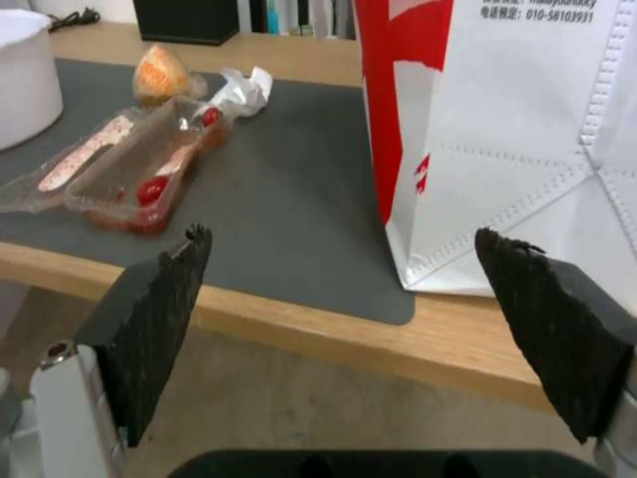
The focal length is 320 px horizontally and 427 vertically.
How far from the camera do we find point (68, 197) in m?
0.30

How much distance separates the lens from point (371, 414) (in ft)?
3.28

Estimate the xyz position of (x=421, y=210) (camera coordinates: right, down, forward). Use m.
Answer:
(0.079, -0.017, 0.248)

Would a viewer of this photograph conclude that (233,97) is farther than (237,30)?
No

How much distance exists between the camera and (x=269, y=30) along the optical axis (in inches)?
39.54

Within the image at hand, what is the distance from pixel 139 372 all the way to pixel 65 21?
3.399 feet

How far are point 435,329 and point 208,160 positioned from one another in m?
0.30

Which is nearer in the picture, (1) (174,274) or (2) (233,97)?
(1) (174,274)

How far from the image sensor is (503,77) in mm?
202

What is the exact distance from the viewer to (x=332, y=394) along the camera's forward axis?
40.86 inches

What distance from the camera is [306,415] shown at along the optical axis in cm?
99.1

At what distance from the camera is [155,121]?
404 millimetres

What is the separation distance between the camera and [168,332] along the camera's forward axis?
91 millimetres

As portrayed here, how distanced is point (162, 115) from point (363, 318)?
33.3cm

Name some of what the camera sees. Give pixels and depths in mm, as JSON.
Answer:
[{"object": "bag", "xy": [517, 132], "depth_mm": 212}]

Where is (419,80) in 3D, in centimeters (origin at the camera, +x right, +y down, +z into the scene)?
(6.9, -8.2, 21.9)

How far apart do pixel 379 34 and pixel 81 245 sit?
0.979 ft

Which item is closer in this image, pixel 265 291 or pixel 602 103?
pixel 602 103
